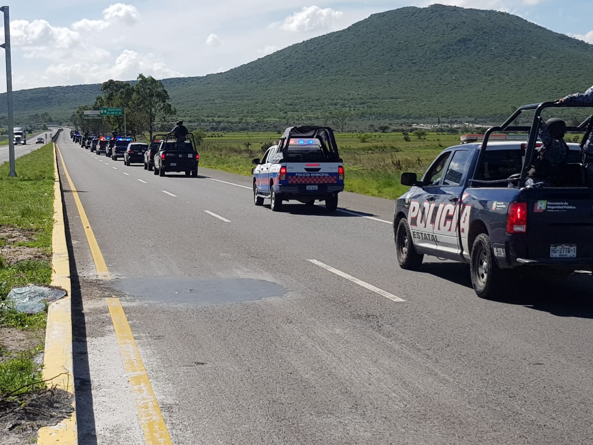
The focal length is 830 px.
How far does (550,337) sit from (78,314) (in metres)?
4.57

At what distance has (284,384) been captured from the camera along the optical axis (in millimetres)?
6078

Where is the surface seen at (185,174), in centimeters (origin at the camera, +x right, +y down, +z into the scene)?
(-519, -222, 3900)

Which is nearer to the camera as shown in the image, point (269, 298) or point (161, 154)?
point (269, 298)

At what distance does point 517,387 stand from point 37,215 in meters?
13.3

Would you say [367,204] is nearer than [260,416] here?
No

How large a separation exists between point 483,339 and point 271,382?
2.26 meters

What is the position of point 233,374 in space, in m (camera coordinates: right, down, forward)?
(-0.48, 1.15, 6.34)

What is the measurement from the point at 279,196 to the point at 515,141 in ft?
33.5

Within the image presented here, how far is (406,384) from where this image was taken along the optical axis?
603cm

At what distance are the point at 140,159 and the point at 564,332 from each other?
45992mm

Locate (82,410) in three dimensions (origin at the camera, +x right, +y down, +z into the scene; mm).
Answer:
(-1410, 1236, 5496)

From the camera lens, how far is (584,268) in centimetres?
871

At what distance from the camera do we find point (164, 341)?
737 cm

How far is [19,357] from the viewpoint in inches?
256

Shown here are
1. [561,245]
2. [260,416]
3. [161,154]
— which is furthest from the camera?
[161,154]

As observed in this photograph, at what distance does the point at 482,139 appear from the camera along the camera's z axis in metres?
9.98

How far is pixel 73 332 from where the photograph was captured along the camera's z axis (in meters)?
7.60

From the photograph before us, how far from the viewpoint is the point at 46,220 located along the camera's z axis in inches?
643

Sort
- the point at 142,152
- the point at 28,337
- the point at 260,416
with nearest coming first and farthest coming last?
the point at 260,416 → the point at 28,337 → the point at 142,152

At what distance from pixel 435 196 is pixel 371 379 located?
480cm

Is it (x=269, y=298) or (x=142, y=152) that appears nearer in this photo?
(x=269, y=298)

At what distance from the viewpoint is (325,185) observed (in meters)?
20.2
